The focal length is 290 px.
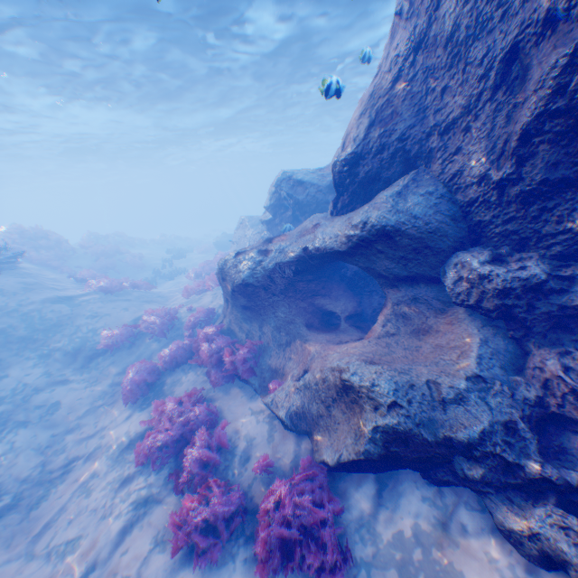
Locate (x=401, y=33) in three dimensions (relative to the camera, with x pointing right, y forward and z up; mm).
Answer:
(2211, 5684, 5018)

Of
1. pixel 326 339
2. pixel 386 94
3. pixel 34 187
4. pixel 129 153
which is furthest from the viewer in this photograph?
pixel 34 187

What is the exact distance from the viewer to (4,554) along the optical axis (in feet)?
17.9

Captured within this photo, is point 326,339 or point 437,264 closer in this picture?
point 437,264

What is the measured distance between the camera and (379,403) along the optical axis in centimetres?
459

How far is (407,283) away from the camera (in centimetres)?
630

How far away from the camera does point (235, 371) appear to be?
8.02 meters

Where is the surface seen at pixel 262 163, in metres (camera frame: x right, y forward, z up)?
(-5.93, 64.31, 28.04)

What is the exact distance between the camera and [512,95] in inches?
167

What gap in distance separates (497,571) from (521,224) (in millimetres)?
4768

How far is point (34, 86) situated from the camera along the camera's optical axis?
18.2 m

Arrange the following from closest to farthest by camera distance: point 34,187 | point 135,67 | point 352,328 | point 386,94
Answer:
point 386,94
point 352,328
point 135,67
point 34,187

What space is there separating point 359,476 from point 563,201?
5464 millimetres

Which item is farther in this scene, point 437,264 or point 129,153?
point 129,153

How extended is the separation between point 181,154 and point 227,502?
4929 cm

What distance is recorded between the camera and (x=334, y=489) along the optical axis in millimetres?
5266

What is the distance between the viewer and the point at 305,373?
6480mm

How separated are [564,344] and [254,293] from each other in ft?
21.5

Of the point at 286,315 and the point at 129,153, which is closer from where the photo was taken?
the point at 286,315

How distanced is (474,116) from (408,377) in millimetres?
4440

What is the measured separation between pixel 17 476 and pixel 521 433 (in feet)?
34.4

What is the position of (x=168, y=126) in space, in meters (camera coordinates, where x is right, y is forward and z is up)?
(-12.47, 29.89, 16.77)

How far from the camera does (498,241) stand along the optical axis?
4938 millimetres
